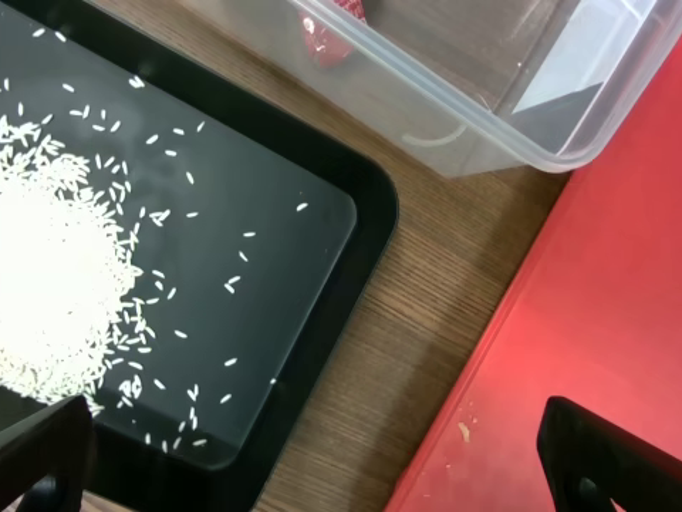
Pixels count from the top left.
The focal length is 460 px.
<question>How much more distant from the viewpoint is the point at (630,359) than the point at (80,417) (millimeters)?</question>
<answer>199 mm</answer>
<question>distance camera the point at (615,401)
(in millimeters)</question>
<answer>286 mm</answer>
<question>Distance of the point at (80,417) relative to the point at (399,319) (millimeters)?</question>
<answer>192 mm</answer>
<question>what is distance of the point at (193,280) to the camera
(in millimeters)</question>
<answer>235 mm</answer>
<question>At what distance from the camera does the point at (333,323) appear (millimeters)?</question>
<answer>228 mm</answer>
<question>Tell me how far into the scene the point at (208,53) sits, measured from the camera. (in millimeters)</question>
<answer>238 mm</answer>
